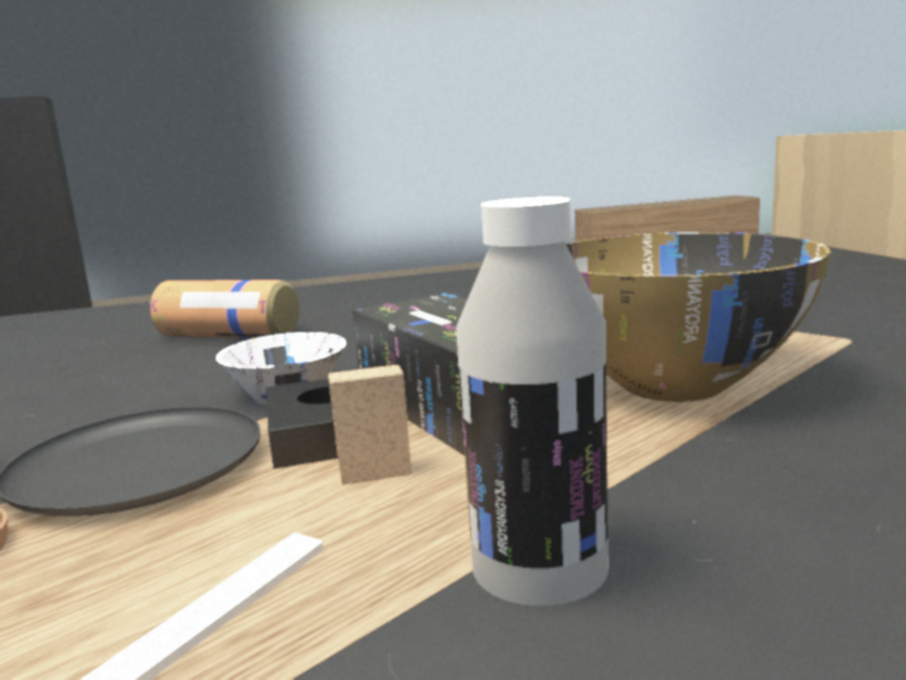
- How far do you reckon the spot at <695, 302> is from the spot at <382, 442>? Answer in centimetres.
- About 17.5 cm
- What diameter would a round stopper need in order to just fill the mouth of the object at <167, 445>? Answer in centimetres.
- About 13.0 cm
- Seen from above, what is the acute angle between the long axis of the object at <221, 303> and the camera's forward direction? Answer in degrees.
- About 70 degrees
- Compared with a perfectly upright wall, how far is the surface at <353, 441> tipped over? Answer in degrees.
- About 0 degrees
